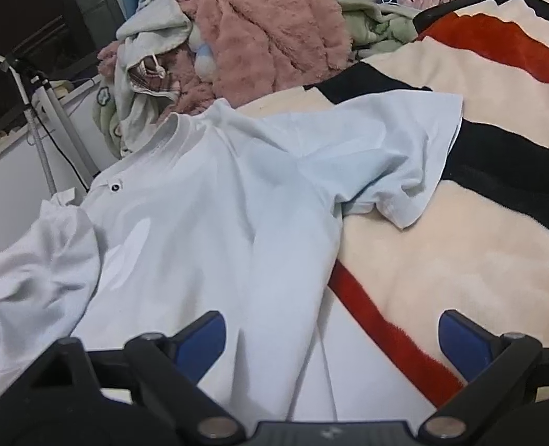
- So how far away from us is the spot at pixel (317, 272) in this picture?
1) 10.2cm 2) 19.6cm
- 2) 19.6cm
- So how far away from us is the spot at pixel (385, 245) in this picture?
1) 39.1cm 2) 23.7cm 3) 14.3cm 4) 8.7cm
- 2) 23.7cm
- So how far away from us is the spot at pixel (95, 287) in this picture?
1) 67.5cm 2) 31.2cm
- 2) 31.2cm
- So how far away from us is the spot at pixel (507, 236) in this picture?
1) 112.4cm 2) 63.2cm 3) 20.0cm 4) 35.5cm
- 3) 20.0cm
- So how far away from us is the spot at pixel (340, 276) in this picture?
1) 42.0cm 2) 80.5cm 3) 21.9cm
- 3) 21.9cm
